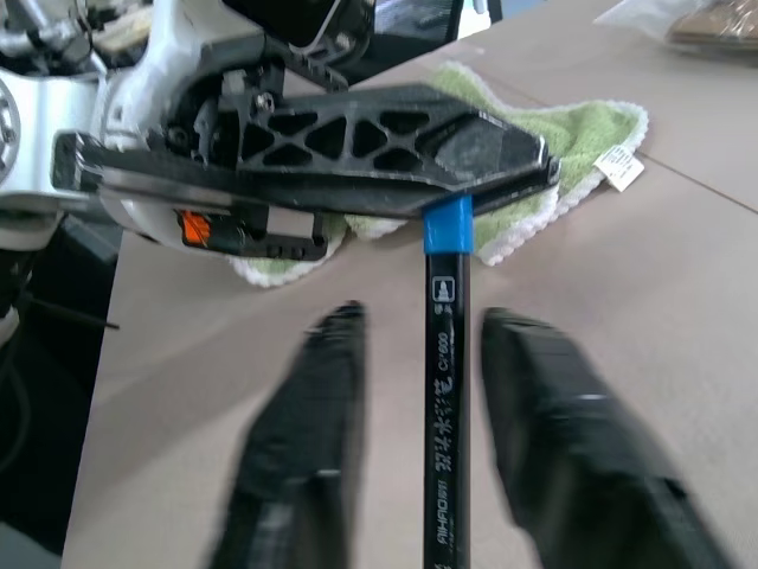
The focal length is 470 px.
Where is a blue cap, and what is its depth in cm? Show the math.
Pixel: (449, 224)
Endpoints: (423, 226), (472, 224)
Apparent span = √((472 − 423)² + (226 − 224)²) = 49 px
Real span ≈ 1.0 cm
Depth = focal length × real span / apparent span = 470 × 1.0 / 49 = 9.6 cm
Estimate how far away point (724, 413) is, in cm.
17.2
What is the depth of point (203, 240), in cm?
12.9
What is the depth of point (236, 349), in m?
0.277
